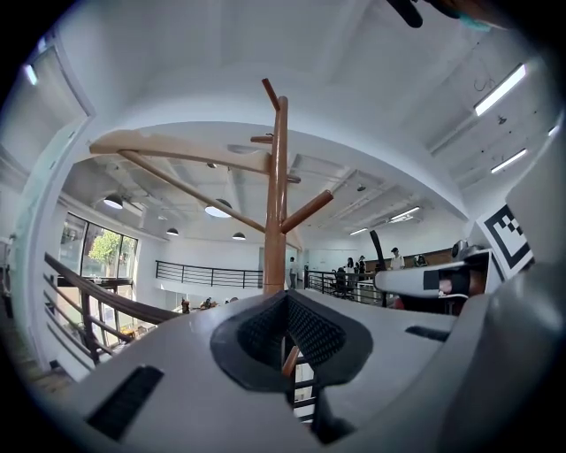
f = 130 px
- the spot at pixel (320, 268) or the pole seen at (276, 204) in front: The pole seen at (276, 204).
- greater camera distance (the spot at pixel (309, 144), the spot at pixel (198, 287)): The spot at pixel (198, 287).
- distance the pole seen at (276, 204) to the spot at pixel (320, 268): 6.14 m.
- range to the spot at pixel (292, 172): 3.29 m.
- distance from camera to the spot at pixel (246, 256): 5.88 m.
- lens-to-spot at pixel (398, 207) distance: 4.25 m.
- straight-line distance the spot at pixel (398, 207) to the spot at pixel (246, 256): 6.72 m.
